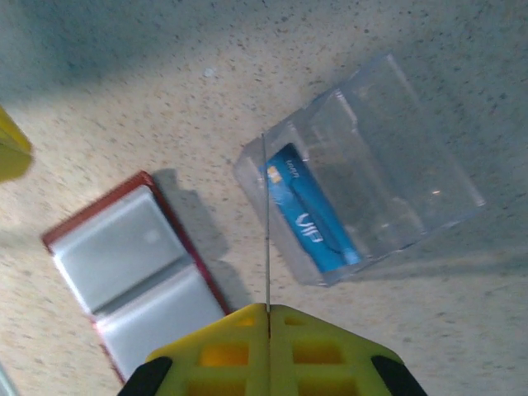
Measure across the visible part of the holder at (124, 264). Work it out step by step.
True size ≈ 10.1 cm
Edges: (82, 307), (191, 241)
Size in pixels = √((191 - 82)² + (307 - 241)²) = 127 px
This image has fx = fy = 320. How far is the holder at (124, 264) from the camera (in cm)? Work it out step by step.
Depth = focal length · true size / size in pixels = 320 · 10.1 / 127 = 25.4 cm
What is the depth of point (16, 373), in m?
0.27
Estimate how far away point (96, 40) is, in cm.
26.1
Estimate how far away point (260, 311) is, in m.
0.08
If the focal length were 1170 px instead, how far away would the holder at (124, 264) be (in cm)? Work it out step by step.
Depth = focal length · true size / size in pixels = 1170 · 10.1 / 127 = 93.0 cm
